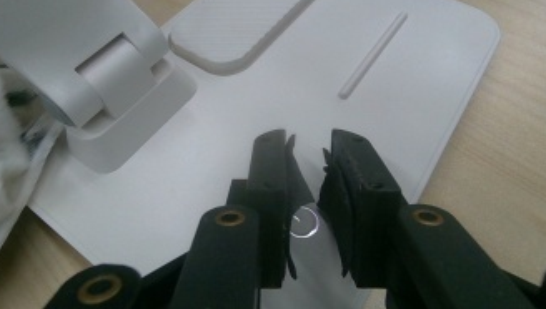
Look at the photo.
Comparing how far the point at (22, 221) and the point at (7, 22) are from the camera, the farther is the point at (22, 221).
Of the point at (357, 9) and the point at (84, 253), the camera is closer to the point at (84, 253).
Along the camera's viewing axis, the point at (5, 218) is 11 centimetres out.
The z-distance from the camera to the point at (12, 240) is 13 centimetres.
